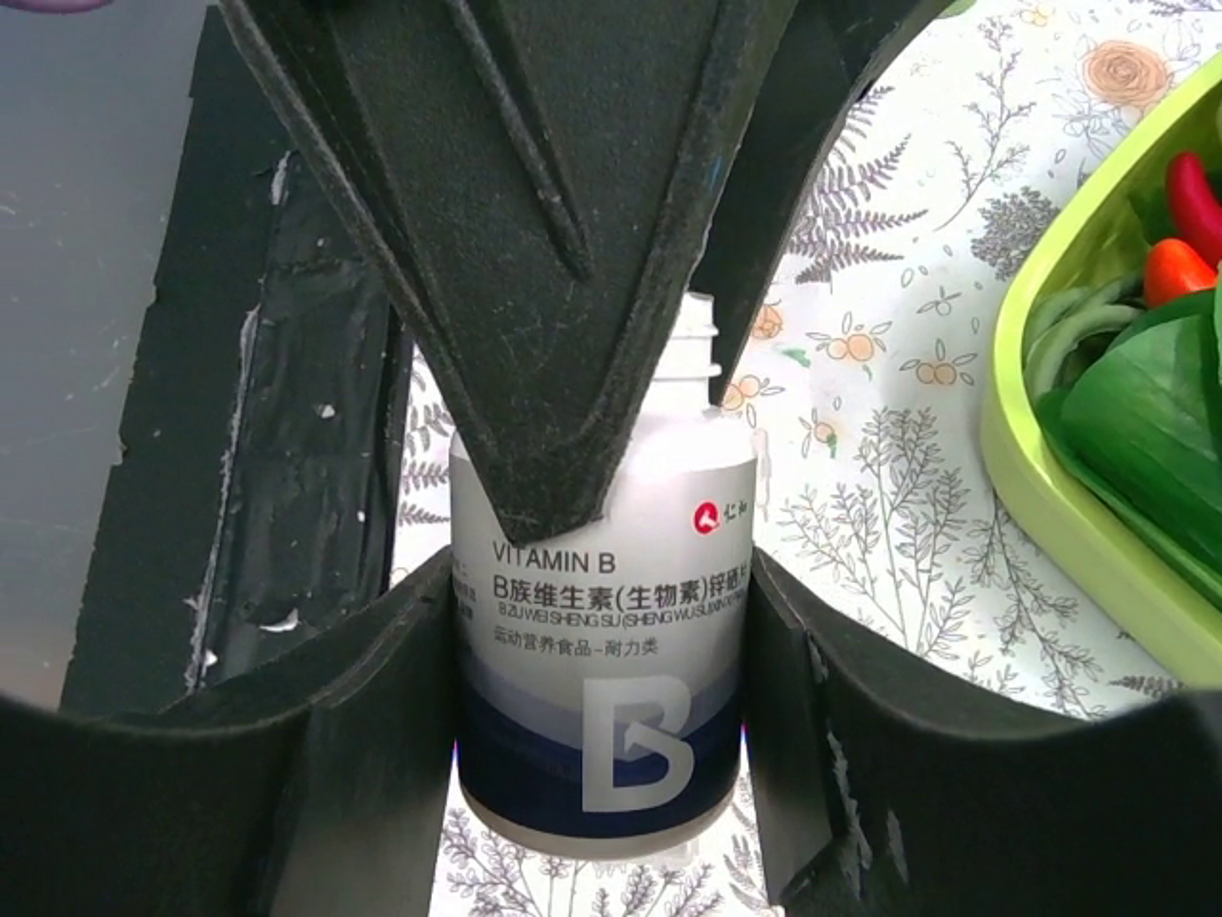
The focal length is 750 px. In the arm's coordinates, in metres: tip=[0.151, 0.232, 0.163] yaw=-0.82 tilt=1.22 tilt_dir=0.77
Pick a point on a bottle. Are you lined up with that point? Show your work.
Bottle: at (600, 631)
Going straight down, the gripper lands at: (604, 563)
Error right in the picture ≈ 0.003 m
Error up in the picture ≈ -0.019 m
Picture right, in the arm's axes = (cos(yaw), sin(yaw)) = (cos(-0.82), sin(-0.82)) = (0.682, -0.731)
Picture up, in the arm's axes = (-sin(yaw), cos(yaw)) = (0.731, 0.682)
Move = error right · picture right + error up · picture up = 0.003 · (0.682, -0.731) + (-0.019) · (0.731, 0.682) = (-0.012, -0.015) m
New position = tip + move = (0.151, 0.232) + (-0.012, -0.015) = (0.139, 0.217) m
Length of the move = √((-0.012)² + (-0.015)²) = 0.019 m
Lined up (within 0.02 m)? 0.019 < 0.02, so yes
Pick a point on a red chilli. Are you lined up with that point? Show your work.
Red chilli: at (1190, 195)
Going straight down, the gripper lands at: (604, 563)
Error right in the picture ≈ 0.197 m
Error up in the picture ≈ 0.141 m
Picture right, in the arm's axes = (cos(yaw), sin(yaw)) = (cos(-0.82), sin(-0.82)) = (0.682, -0.731)
Picture up, in the arm's axes = (-sin(yaw), cos(yaw)) = (0.731, 0.682)
Move = error right · picture right + error up · picture up = 0.197 · (0.682, -0.731) + 0.141 · (0.731, 0.682) = (0.237, -0.048) m
New position = tip + move = (0.151, 0.232) + (0.237, -0.048) = (0.388, 0.184) m
Length of the move = √(0.237² + (-0.048)²) = 0.242 m
Lined up (within 0.02 m)? 0.242 ≥ 0.02, so no
